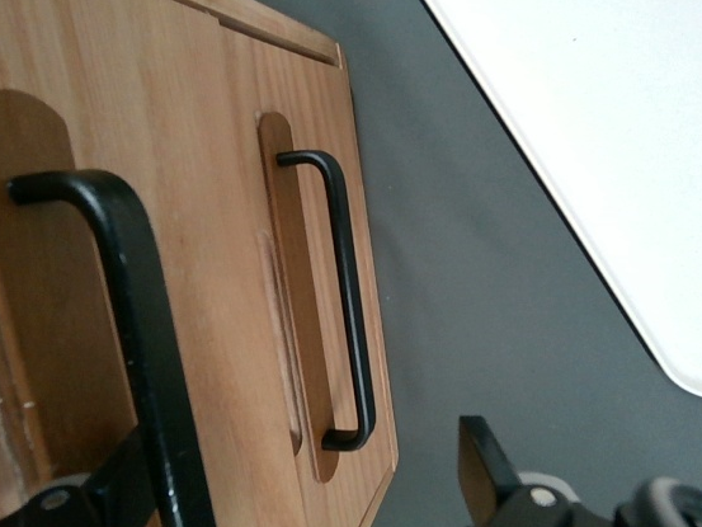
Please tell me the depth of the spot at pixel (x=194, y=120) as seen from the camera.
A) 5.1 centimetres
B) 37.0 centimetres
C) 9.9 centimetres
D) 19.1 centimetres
D
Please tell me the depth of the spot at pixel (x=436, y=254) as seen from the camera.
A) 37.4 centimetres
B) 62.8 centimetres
A
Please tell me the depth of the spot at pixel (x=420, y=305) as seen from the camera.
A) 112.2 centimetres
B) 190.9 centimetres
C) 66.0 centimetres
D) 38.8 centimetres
D
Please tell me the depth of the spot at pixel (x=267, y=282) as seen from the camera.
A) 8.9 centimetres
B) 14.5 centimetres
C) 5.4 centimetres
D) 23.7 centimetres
D
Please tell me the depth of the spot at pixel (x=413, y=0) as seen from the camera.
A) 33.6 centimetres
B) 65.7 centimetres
A
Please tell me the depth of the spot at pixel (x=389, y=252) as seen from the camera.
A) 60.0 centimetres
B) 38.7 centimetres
B
